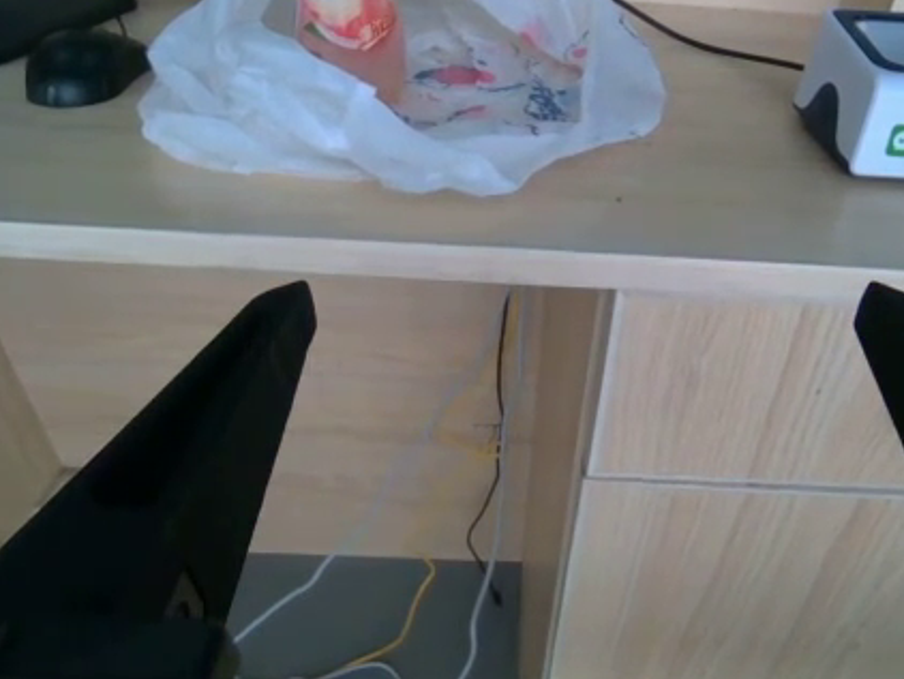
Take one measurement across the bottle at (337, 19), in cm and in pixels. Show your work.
Physical size ≈ 5.8 cm
Edge pixels: (297, 22), (398, 15)
Apparent size = √((398 − 297)² + (22 − 15)²) = 101 px
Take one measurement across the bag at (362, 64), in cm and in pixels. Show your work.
Physical size ≈ 30.1 cm
Edge pixels: (153, 64), (654, 64)
Apparent size = 654 − 153 = 501 px
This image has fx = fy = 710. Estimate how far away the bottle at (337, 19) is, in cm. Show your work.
Depth = focal length × physical size ÷ apparent size = 710 × 5.8 ÷ 101 = 40.8 cm
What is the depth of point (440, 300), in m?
0.92
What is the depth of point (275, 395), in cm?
11.0
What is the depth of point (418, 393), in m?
1.02
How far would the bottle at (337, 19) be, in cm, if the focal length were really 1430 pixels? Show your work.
Depth = focal length × physical size ÷ apparent size = 1430 × 5.8 ÷ 101 = 82.1 cm
